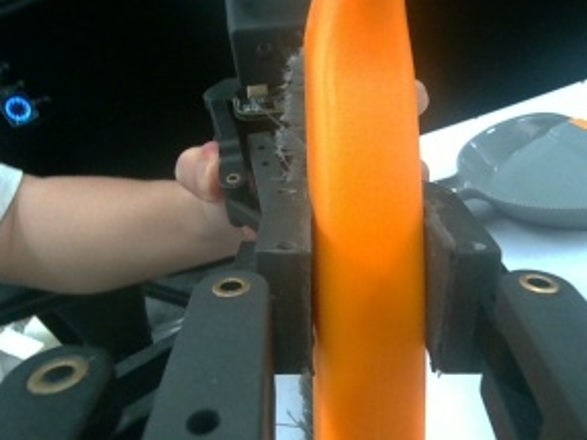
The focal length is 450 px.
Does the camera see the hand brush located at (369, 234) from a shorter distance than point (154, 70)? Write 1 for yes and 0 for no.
1
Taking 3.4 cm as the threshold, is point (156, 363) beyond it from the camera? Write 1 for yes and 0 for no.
1
